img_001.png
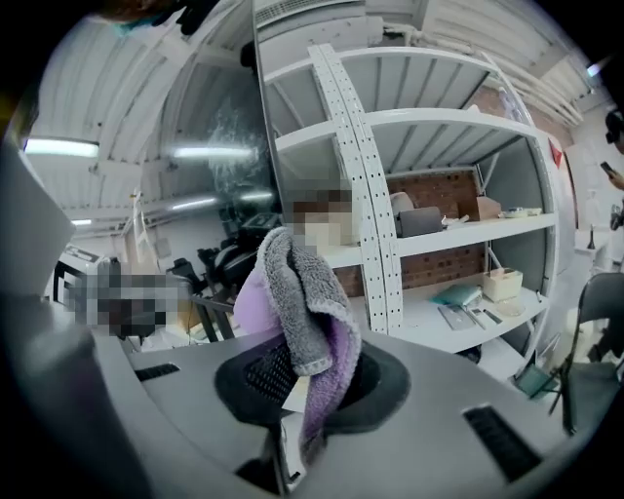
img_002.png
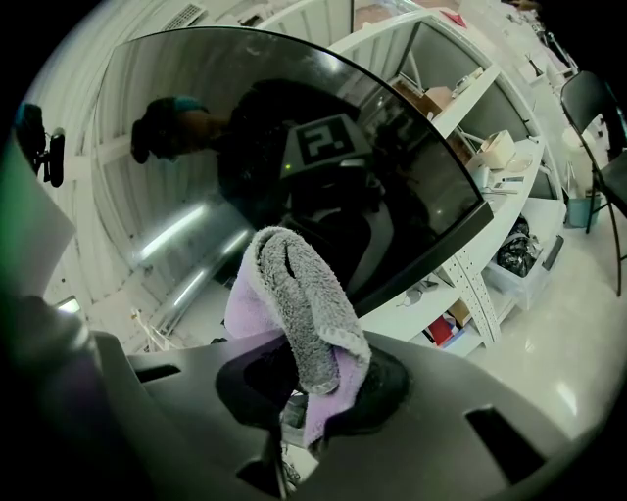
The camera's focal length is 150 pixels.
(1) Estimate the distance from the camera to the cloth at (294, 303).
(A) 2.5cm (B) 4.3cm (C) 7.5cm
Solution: (C) 7.5cm
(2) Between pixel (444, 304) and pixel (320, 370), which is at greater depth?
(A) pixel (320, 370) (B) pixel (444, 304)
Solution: (B) pixel (444, 304)
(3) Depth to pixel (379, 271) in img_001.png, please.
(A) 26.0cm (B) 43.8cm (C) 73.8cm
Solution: (B) 43.8cm
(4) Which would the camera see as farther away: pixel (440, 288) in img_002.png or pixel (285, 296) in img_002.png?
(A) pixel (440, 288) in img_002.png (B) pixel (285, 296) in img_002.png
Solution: (A) pixel (440, 288) in img_002.png
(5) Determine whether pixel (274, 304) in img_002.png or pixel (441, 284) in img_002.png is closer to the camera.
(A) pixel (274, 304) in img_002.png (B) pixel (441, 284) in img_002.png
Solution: (A) pixel (274, 304) in img_002.png
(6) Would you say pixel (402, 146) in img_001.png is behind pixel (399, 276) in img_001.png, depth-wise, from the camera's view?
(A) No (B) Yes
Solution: (B) Yes
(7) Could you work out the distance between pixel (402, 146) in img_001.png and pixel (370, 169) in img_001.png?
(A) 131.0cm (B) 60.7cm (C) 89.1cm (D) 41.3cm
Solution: (D) 41.3cm
